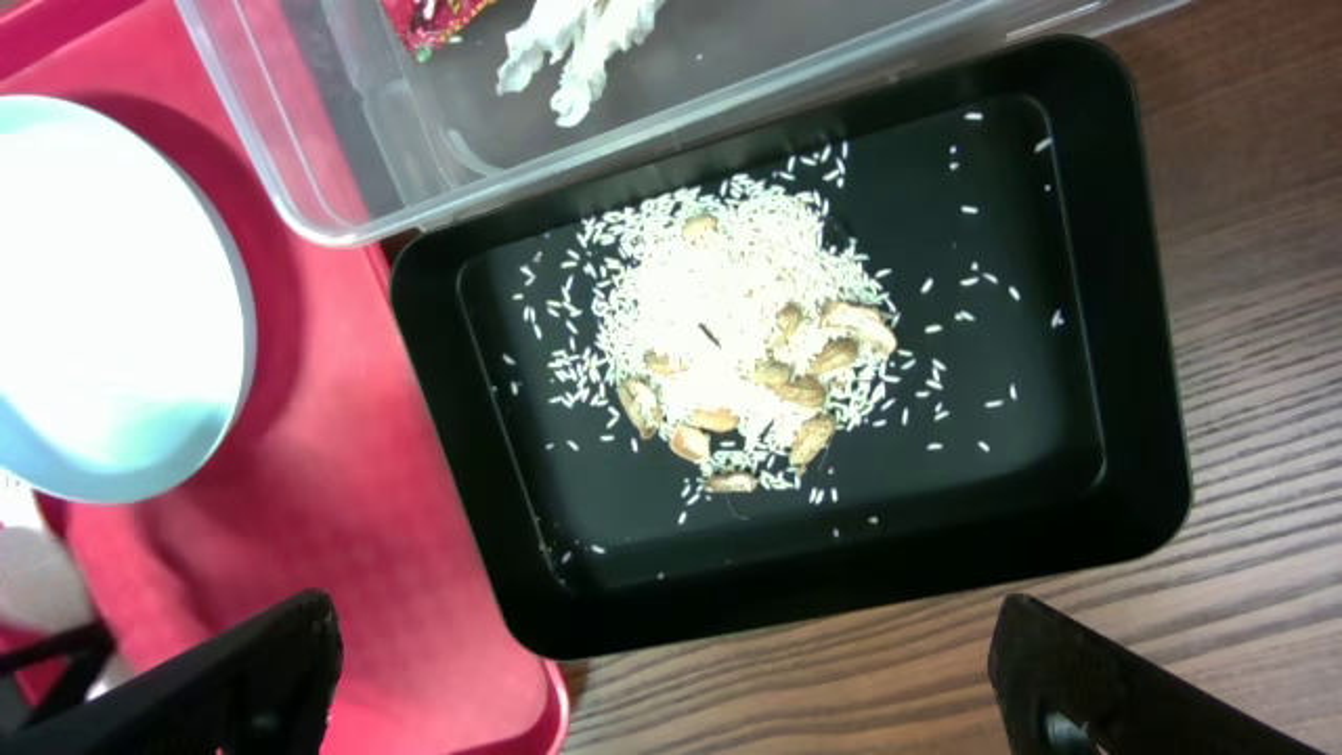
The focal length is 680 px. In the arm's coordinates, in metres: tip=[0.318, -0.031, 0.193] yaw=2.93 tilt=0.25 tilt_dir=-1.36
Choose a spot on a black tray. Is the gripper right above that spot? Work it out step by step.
Black tray: pixel (961, 516)
Where the gripper would land: (716, 369)
Offset right in the picture ≈ 0.105 m
Offset up in the picture ≈ -0.061 m
Picture right, in the arm's axes = (cos(yaw), sin(yaw)) = (cos(2.93), sin(2.93)) = (-0.978, 0.210)
Picture up, in the arm's axes = (-sin(yaw), cos(yaw)) = (-0.210, -0.978)
Move = offset right × picture right + offset up × picture up = 0.105 × (-0.978, 0.210) + (-0.061) × (-0.210, -0.978) = (-0.090, 0.082) m
Target = tip + move = (0.318, -0.031) + (-0.090, 0.082) = (0.228, 0.051) m
Distance to move = √((-0.090)² + 0.082²) = 0.122 m
Lined up (within 0.02 m)? 0.122 ≥ 0.02, so no
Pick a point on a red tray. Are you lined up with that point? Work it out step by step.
Red tray: pixel (319, 506)
Where the gripper would land: (716, 369)
Offset right in the picture ≈ -0.192 m
Offset up in the picture ≈ -0.075 m
Picture right, in the arm's axes = (cos(yaw), sin(yaw)) = (cos(2.93), sin(2.93)) = (-0.978, 0.210)
Picture up, in the arm's axes = (-sin(yaw), cos(yaw)) = (-0.210, -0.978)
Move = offset right × picture right + offset up × picture up = -0.192 × (-0.978, 0.210) + (-0.075) × (-0.210, -0.978) = (0.204, 0.033) m
Target = tip + move = (0.318, -0.031) + (0.204, 0.033) = (0.522, 0.002) m
Distance to move = √(0.204² + 0.033²) = 0.207 m
Lined up (within 0.02 m)? 0.207 ≥ 0.02, so no
